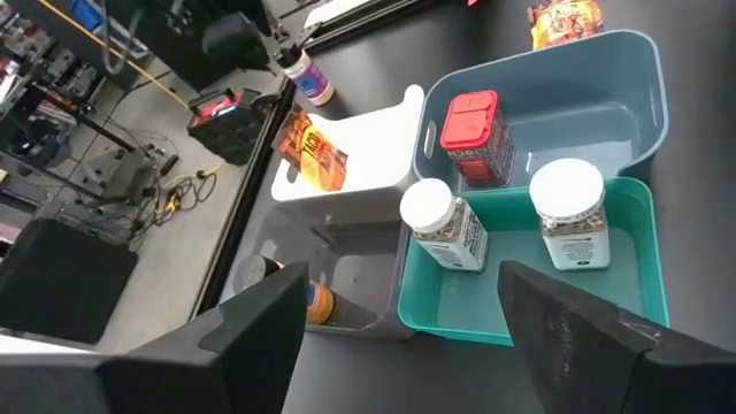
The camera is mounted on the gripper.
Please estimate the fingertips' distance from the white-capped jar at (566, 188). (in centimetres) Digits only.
18.8
